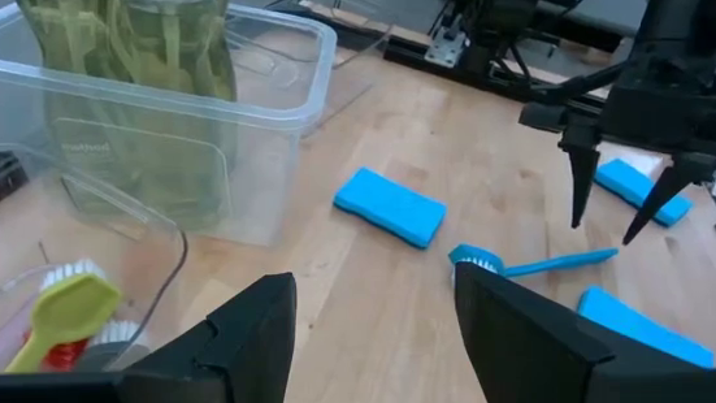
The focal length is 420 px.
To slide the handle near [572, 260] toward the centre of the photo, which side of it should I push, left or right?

right

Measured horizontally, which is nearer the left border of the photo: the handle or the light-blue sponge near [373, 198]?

the light-blue sponge

